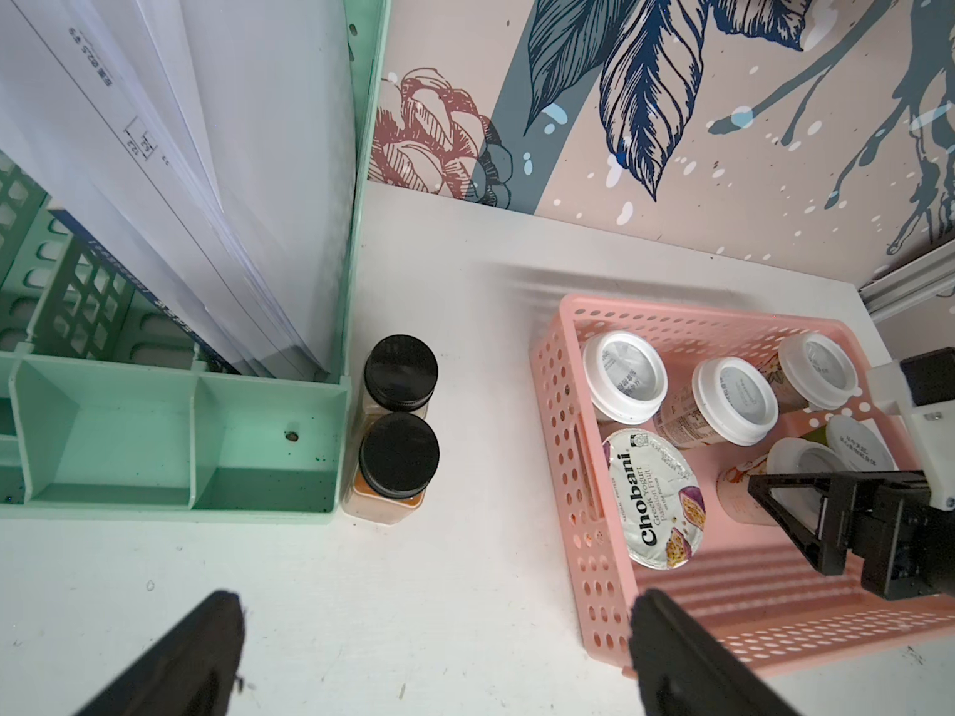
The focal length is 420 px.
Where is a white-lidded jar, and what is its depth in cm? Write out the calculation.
Location: (622, 363)
Edge pixels: (614, 331), (639, 424)
Size in the image = √((639 - 614)² + (424 - 331)²) = 96 px
Real size ≈ 7.0 cm
Distance = focal length · real size / size in the image = 420 · 7.0 / 96 = 30.6 cm
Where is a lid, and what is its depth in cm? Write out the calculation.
Location: (401, 363)
Edge pixels: (388, 409), (412, 337)
Size in the image = √((412 - 388)² + (409 - 337)²) = 76 px
Real size ≈ 4.4 cm
Distance = focal length · real size / size in the image = 420 · 4.4 / 76 = 24.3 cm
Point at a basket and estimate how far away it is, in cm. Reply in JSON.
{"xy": [785, 616], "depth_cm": 36.7}
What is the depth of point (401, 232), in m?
0.426
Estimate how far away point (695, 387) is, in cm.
35.6
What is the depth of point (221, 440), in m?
0.292
